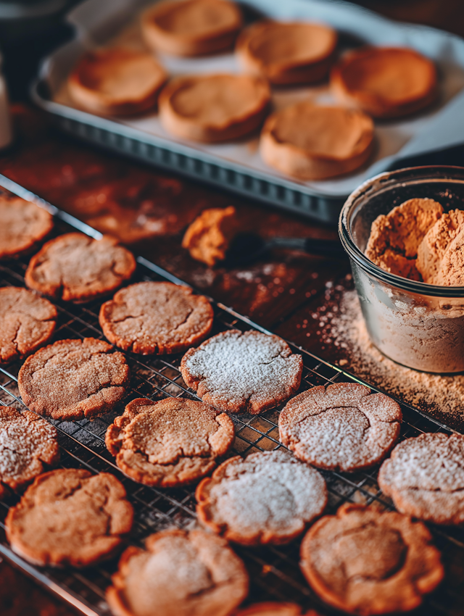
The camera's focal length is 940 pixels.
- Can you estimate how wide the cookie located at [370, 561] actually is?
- 2.8 in.
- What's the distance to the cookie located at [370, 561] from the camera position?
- 18.3 in.
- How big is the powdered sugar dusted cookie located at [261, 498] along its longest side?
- 2.7 in.
